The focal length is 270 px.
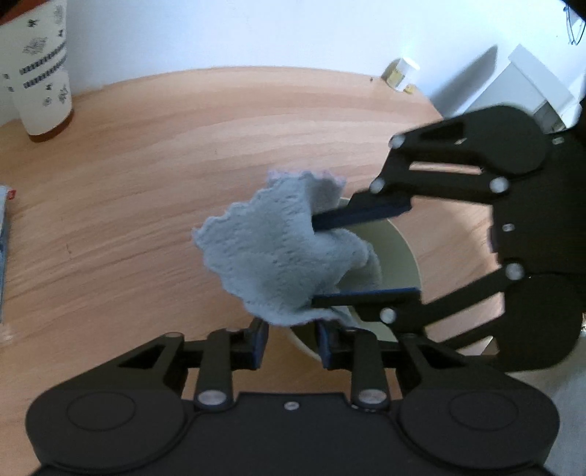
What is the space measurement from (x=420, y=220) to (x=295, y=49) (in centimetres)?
30.5

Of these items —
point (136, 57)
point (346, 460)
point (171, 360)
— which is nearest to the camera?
point (346, 460)

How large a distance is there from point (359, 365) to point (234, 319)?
14.3 cm

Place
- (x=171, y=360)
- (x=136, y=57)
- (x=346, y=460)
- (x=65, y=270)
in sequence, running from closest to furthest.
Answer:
(x=346, y=460) < (x=171, y=360) < (x=65, y=270) < (x=136, y=57)

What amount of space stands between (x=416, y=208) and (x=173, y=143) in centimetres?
29.4

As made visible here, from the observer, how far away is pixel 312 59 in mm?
359

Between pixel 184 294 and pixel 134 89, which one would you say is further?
pixel 134 89

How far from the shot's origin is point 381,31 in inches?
13.07

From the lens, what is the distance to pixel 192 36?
0.798ft

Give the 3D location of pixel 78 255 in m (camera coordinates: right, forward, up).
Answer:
(-0.173, 0.172, -0.004)

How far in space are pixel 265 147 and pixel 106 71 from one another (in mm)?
233

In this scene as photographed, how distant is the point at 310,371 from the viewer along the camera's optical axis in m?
0.202

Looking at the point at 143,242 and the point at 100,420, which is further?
the point at 143,242

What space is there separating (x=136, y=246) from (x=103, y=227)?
0.037 metres

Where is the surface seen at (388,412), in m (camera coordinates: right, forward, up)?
(0.022, 0.053, -0.037)

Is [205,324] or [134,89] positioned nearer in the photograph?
[205,324]

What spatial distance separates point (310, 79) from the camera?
361 millimetres

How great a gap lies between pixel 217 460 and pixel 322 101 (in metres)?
0.398

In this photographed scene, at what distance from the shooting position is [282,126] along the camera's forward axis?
0.297 meters

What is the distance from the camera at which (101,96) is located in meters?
0.232

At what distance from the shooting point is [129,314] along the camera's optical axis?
0.569 feet

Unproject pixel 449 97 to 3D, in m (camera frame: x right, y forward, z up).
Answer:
(0.441, 0.591, 0.430)

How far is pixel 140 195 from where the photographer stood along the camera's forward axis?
210 millimetres
